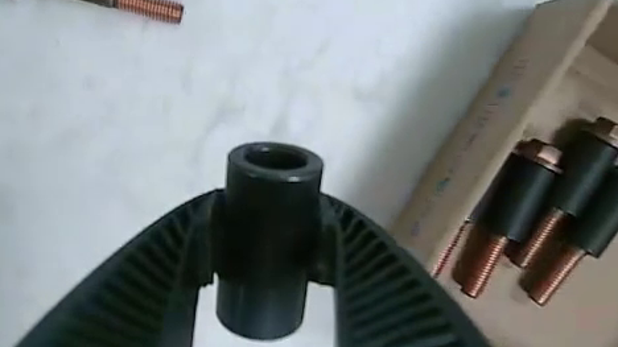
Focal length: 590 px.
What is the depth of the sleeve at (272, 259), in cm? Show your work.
True span ≈ 4.3 cm
Opposite edges: (272, 143), (272, 339)
Span in pixels = 339 − 143 = 196 px
Distance = focal length × true span ÷ span in pixels = 590 × 4.3 ÷ 196 = 12.9 cm
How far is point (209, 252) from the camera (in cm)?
12.5
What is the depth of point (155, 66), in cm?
25.3
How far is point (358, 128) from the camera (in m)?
0.261
